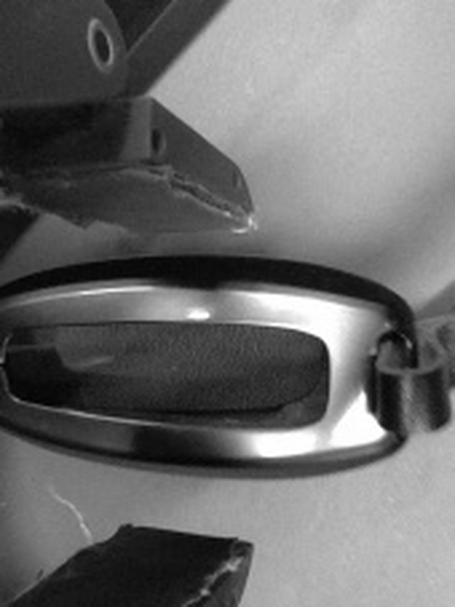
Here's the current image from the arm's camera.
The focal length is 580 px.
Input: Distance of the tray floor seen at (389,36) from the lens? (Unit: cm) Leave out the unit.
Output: 11.6
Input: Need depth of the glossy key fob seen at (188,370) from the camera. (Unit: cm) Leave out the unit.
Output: 10.8
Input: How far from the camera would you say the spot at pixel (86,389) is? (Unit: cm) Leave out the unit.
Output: 11.2
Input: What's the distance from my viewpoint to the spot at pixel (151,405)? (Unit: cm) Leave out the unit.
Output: 11.0
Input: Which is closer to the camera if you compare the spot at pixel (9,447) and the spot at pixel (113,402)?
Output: spot at pixel (113,402)
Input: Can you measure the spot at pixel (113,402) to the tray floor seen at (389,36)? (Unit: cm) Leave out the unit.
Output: 8.9
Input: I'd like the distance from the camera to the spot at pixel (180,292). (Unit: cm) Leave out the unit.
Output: 10.5
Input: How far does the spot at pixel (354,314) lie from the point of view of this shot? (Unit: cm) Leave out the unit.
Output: 10.0
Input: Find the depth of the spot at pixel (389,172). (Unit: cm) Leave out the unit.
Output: 11.7
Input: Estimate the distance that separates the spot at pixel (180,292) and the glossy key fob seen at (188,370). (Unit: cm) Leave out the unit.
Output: 1.5
